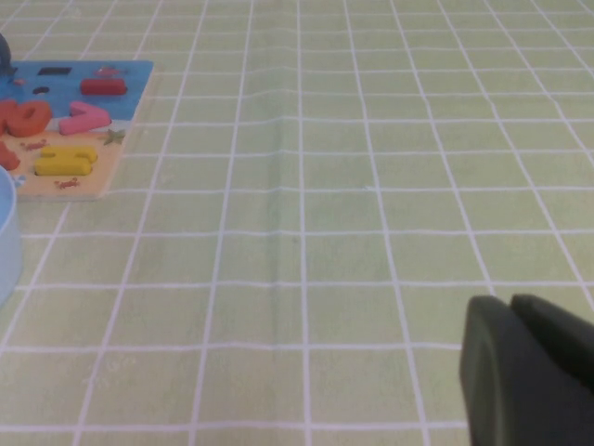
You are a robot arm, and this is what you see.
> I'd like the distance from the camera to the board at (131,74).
about 45.6cm
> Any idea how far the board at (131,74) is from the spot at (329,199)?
about 21.7cm
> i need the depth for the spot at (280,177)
about 36.1cm
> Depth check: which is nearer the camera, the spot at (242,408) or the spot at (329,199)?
the spot at (242,408)
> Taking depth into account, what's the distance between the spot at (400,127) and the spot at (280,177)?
about 10.2cm
